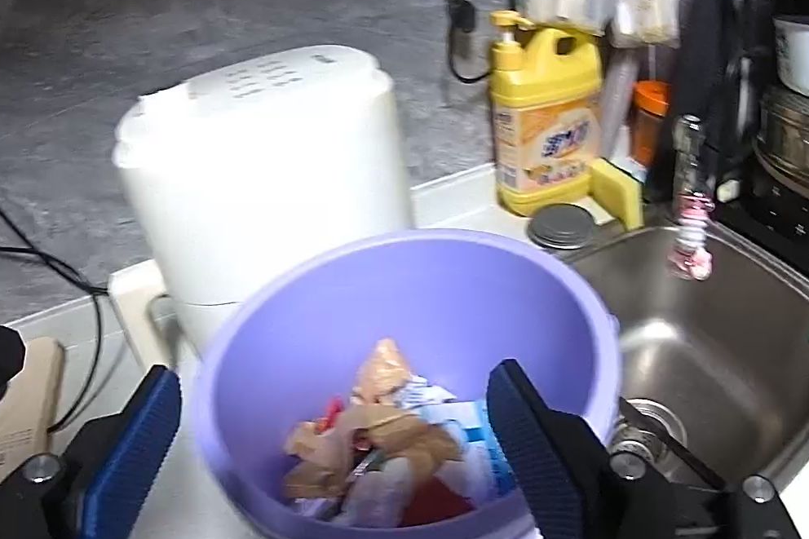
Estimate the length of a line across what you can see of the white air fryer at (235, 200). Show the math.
Actual span ≈ 18.4 cm
Edges: (145, 235), (400, 137)
Span in the image = √((400 − 145)² + (235 − 137)²) = 273 px
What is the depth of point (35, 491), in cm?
6.3
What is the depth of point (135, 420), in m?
0.09
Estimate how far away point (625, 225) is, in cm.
51.6
